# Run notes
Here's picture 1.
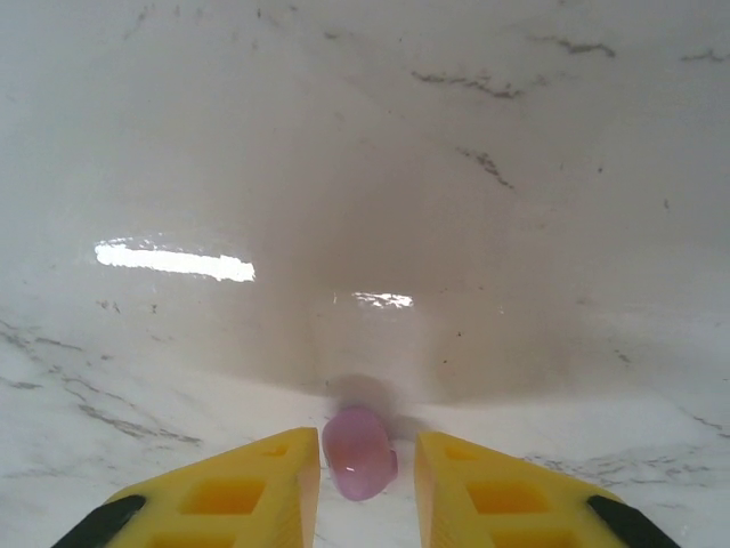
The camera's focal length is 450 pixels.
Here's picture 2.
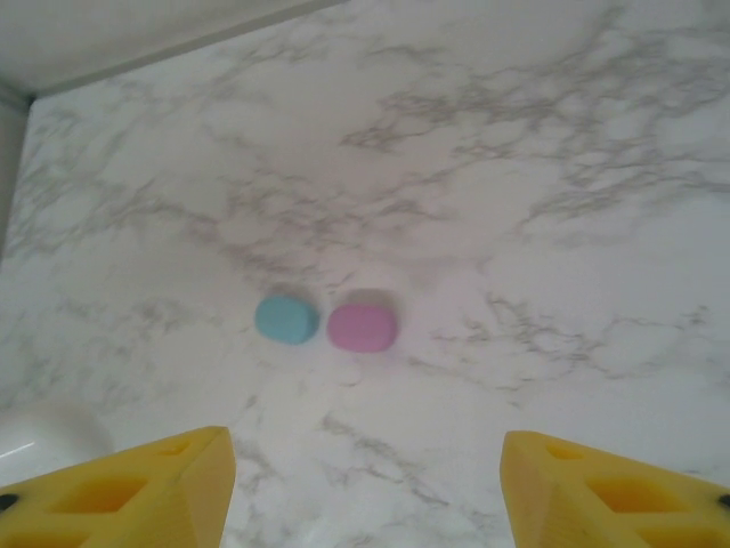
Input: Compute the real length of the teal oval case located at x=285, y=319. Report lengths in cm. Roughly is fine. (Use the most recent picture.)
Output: ~6 cm.
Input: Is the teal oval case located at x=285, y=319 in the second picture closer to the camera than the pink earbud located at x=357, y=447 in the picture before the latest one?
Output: No.
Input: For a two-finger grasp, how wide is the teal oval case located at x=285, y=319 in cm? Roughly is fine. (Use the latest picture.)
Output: ~4 cm.
